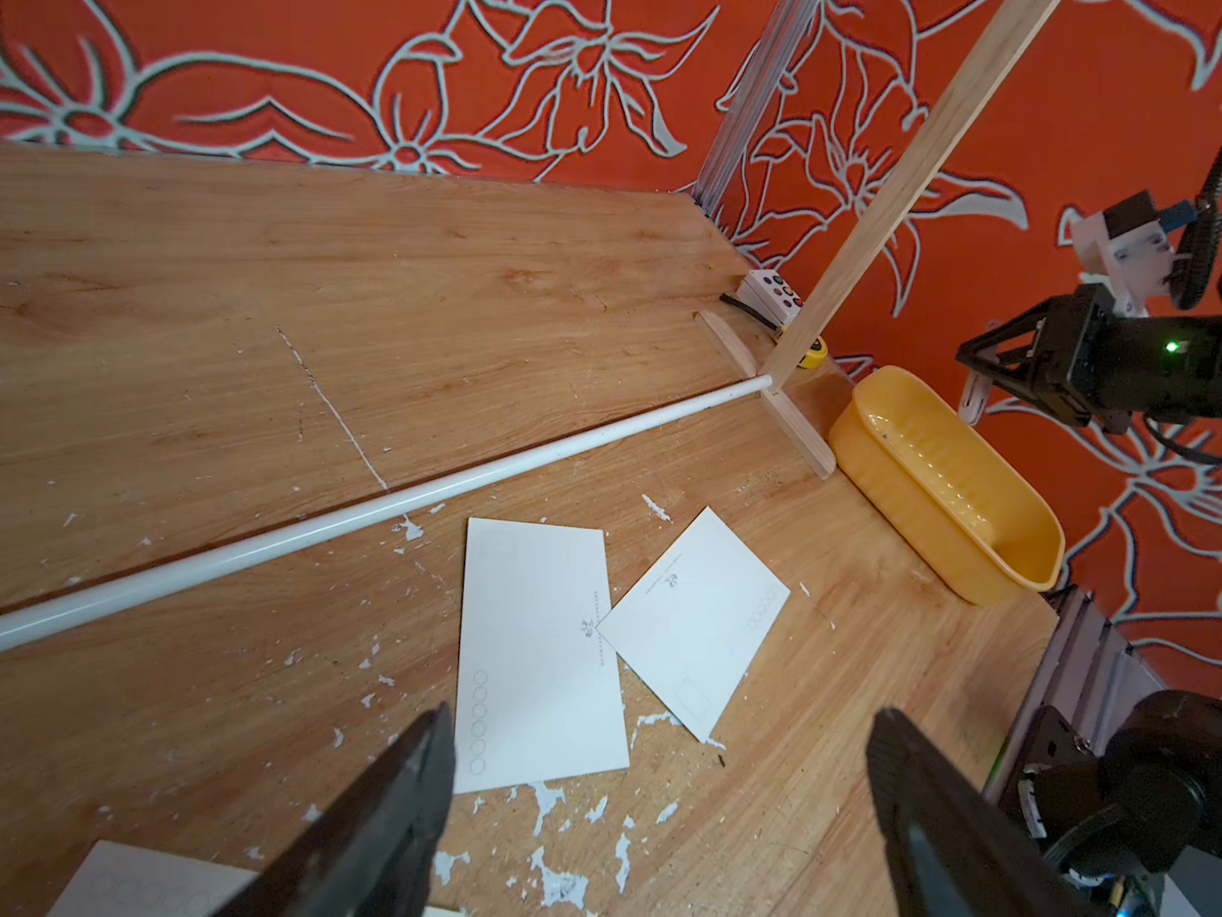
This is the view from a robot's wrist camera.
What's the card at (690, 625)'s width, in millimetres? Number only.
93
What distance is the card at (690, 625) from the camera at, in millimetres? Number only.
362
